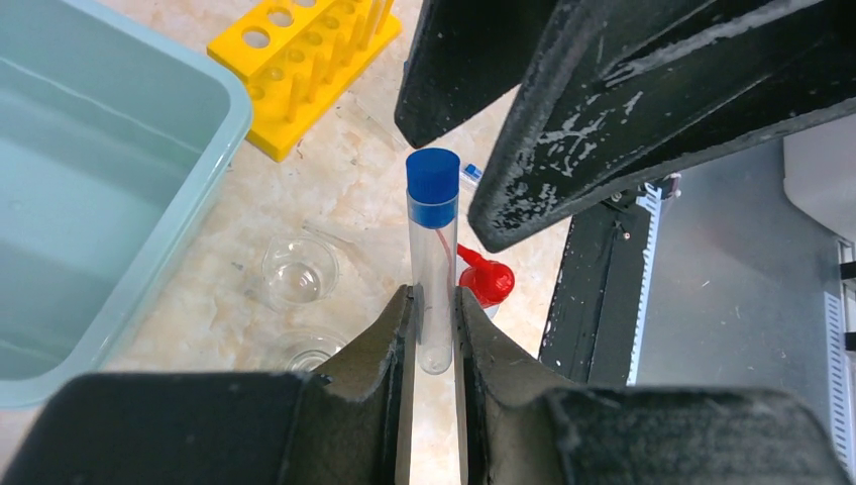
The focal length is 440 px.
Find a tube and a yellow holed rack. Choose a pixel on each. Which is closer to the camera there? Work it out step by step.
Tube: at (432, 162), depth: about 10.3 cm
Yellow holed rack: at (322, 40), depth: about 42.9 cm
Comparison: 10.3 < 42.9
Answer: tube
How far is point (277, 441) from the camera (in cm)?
3.1
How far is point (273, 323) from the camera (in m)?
0.379
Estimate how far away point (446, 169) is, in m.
0.101
